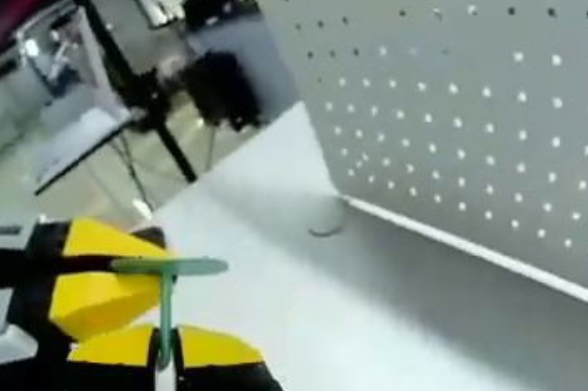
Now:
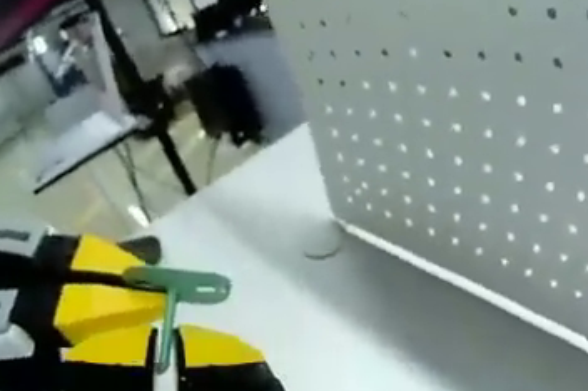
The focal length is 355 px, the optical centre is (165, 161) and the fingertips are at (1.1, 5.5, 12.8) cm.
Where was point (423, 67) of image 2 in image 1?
[413, 30]
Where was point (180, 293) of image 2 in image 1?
[175, 274]
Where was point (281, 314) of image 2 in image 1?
[290, 294]
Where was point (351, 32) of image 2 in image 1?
[337, 0]
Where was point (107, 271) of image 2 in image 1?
[99, 253]
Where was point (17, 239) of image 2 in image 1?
[9, 234]
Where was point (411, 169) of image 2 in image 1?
[411, 136]
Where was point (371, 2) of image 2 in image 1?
out of view
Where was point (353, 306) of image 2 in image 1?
[362, 280]
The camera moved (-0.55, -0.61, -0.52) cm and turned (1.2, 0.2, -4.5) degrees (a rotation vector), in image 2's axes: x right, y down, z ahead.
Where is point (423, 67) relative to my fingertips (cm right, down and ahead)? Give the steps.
Same point in image 1: (413, 30)
Lens distortion: too large to triangulate
Estimated depth: about 18.0 cm
Right of the camera: about 16.8 cm
Down from the camera: about -6.1 cm
From the fingertips = (right, down, depth) - fingertips = (16.8, -6.1, 18.0) - (1.1, 5.5, 12.8) = (15.7, -11.6, 5.2) cm
Is that point where the fingertips would close? no
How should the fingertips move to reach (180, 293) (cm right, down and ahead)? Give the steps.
Same point in image 1: (175, 274)
Lens distortion: small
Without the rotation = (175, 274) rotated by (-1.2, -0.2, 4.5) degrees = (165, 283)
Parallax in x = 165 - 180 = -15 px
Pixels from centre = 165 - 165 = 0 px
Depth = (focal length * move right - pixels from centre * move ahead) / parallax = (355 * (-0.55) - 0 * (-0.52)) / (-15) = (-195.25 - 0) / (-15) = -195.25 / (-15) = 13.0 cm
Right of the camera: about 0.6 cm
Down from the camera: about 5.1 cm
From the fingertips = (right, down, depth) - fingertips = (0.6, 5.1, 13.0) - (1.1, 5.5, 12.8) = (-0.5, -0.4, 0.2) cm
Is that point where the fingertips would close? yes
